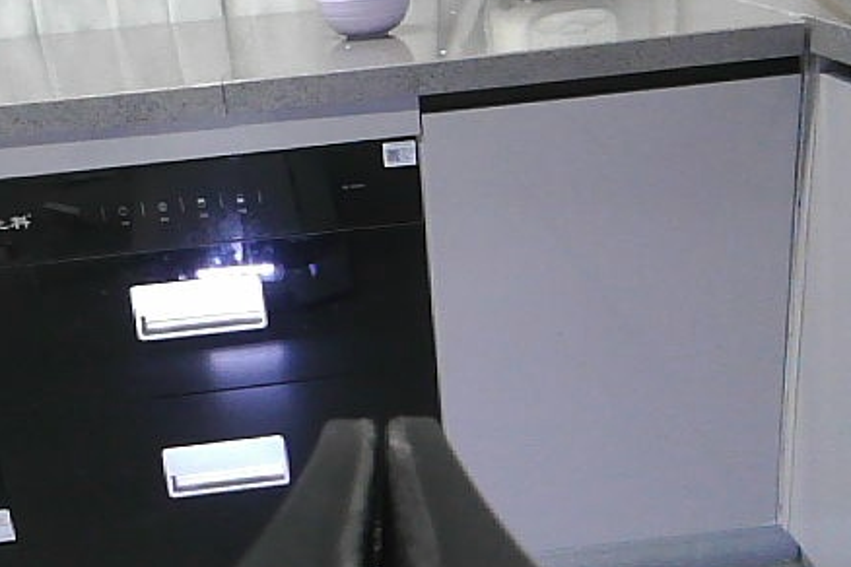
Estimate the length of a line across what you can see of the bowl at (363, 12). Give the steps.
True span ≈ 11.9 cm
Endpoints: (323, 16), (406, 8)
Span in pixels = √((406 - 323)² + (16 - 8)²) = 83 px
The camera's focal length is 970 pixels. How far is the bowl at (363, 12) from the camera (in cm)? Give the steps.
Depth = focal length × true span / span in pixels = 970 × 11.9 / 83 = 139.1 cm
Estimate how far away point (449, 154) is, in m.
1.17
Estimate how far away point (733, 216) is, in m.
1.24
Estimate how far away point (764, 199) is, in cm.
123.2
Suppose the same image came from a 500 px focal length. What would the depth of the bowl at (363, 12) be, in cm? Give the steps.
Depth = focal length × true span / span in pixels = 500 × 11.9 / 83 = 71.7 cm
